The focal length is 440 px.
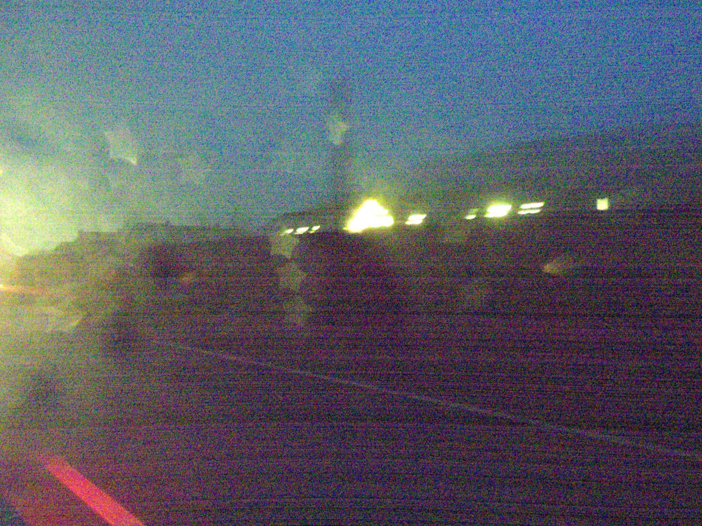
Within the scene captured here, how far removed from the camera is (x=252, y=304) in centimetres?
852

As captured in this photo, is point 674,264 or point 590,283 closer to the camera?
point 674,264

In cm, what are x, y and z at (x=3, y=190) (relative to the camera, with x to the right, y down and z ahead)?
(-280, -57, 334)

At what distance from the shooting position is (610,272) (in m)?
5.85

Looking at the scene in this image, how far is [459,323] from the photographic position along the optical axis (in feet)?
19.6

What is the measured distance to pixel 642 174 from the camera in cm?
568

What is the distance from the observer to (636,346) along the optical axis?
4923mm

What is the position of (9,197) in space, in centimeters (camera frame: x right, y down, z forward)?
(-264, -49, 323)

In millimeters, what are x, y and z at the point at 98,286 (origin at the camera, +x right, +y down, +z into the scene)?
(-9418, 873, 15740)

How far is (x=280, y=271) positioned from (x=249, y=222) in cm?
5329

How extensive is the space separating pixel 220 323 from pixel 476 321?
6.04m

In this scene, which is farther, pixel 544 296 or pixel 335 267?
pixel 335 267

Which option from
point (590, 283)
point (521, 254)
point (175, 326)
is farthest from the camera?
point (175, 326)

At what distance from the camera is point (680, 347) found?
15.3 feet

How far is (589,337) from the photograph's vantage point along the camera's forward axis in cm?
511

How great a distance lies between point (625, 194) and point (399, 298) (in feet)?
11.8

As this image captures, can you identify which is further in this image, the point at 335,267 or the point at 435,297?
the point at 335,267

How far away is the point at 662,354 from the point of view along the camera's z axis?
471 cm

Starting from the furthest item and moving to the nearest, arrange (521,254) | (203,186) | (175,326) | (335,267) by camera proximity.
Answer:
1. (175,326)
2. (335,267)
3. (521,254)
4. (203,186)

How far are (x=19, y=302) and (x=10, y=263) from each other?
6636 millimetres

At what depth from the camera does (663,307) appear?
5475 mm

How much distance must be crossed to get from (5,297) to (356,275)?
22839 millimetres

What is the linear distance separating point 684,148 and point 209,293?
391 inches
